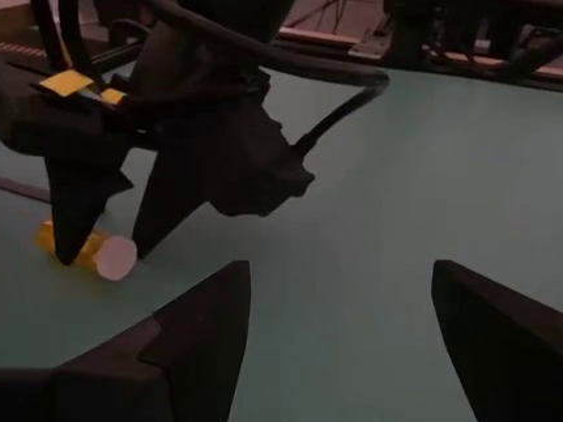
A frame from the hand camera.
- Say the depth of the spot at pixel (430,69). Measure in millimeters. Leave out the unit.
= 597
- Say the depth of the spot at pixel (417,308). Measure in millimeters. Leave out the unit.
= 253
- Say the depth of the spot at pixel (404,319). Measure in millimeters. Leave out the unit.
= 247
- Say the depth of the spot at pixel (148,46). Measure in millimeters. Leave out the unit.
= 216
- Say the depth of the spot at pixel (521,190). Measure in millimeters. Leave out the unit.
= 361
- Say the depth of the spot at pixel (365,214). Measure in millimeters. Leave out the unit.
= 329
